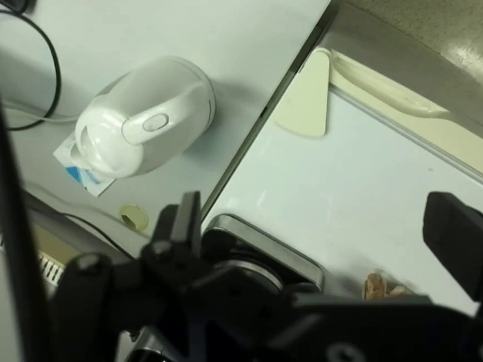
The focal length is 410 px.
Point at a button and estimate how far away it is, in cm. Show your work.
Location: (158, 120)
Opposite edges: (143, 128), (168, 117)
Span in the image = √((168 − 143)² + (128 − 117)²) = 27 px
Actual span ≈ 4.1 cm
Distance from the camera = focal length × actual span ÷ span in the image = 410 × 4.1 ÷ 27 = 62.3 cm
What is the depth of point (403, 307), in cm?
9.6
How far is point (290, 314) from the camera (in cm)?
8.4
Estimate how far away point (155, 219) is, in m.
0.944
